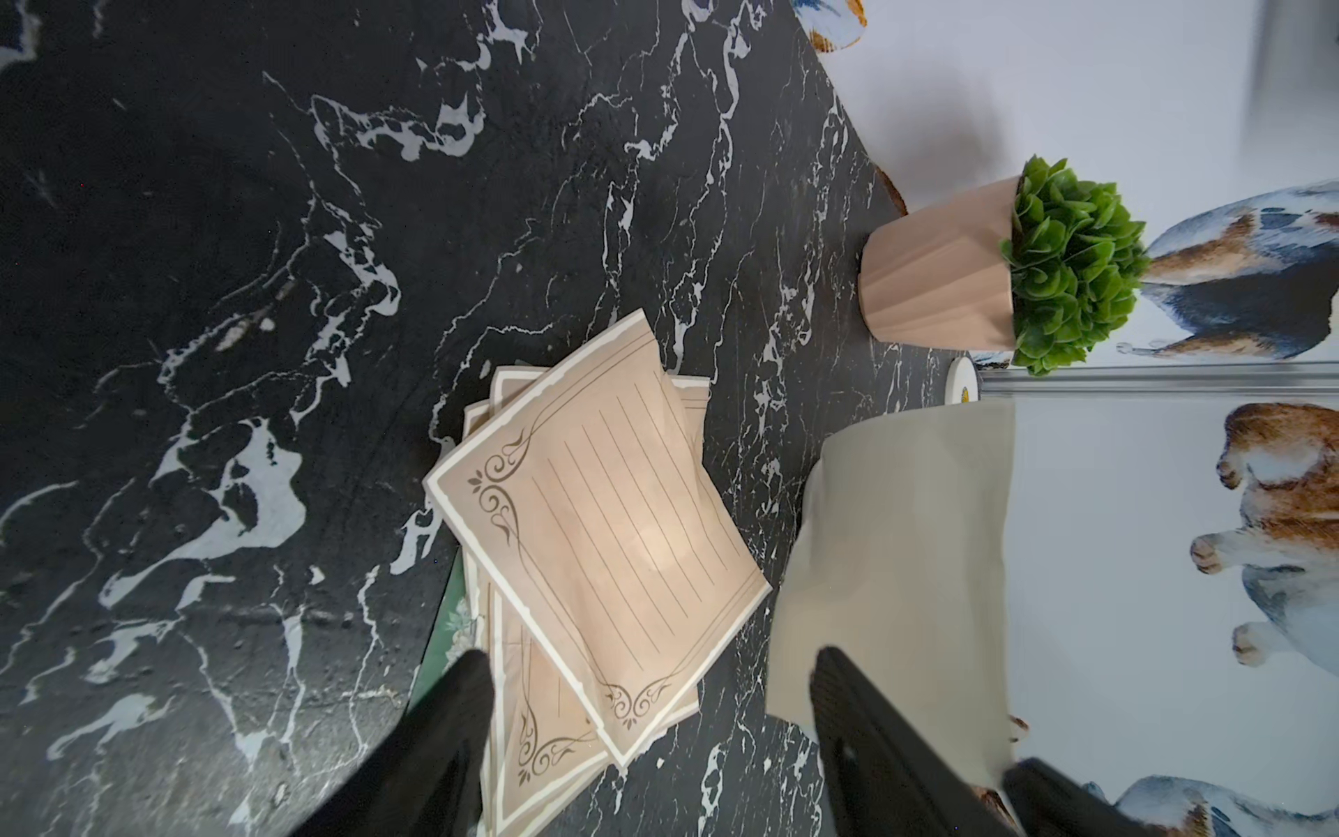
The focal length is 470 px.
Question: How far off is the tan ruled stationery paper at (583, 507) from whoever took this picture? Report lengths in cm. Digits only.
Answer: 20.8

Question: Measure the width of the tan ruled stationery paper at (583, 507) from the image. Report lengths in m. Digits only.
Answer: 0.117

